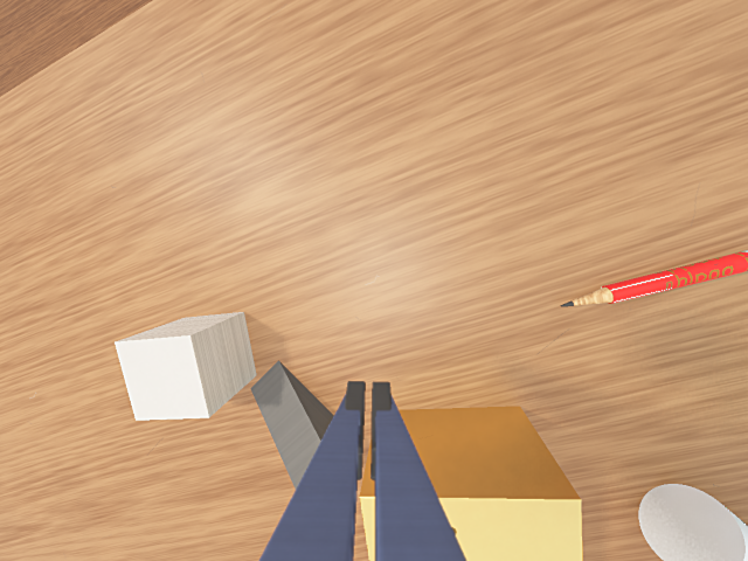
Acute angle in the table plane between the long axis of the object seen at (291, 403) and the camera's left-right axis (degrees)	45°
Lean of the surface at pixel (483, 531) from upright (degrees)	90°
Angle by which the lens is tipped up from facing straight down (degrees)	12°
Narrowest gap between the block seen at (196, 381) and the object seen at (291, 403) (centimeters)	0.4 centimetres
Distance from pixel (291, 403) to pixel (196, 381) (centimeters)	7.3 centimetres
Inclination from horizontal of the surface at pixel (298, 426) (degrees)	26°
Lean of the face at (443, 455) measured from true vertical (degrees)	0°
